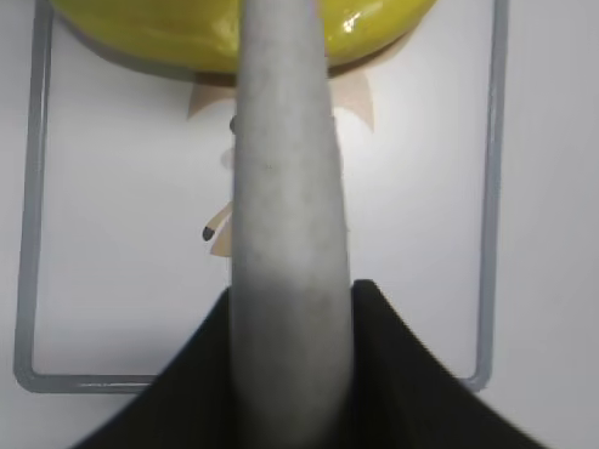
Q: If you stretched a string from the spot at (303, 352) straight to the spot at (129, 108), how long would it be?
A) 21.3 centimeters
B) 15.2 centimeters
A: A) 21.3 centimeters
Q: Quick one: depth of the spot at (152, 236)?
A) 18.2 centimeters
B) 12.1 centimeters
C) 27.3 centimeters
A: C) 27.3 centimeters
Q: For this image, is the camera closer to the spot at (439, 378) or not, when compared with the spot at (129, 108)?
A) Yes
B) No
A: A) Yes
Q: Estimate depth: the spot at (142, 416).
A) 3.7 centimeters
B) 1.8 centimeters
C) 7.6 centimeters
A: C) 7.6 centimeters
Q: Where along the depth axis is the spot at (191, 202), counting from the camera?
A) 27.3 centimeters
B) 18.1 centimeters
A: A) 27.3 centimeters
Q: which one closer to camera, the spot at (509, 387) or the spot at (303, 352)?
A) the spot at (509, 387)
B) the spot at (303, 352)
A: B) the spot at (303, 352)
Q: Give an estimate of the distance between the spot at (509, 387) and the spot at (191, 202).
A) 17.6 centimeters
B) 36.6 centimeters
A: A) 17.6 centimeters
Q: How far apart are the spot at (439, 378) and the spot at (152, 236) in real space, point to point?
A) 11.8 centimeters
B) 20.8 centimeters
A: B) 20.8 centimeters
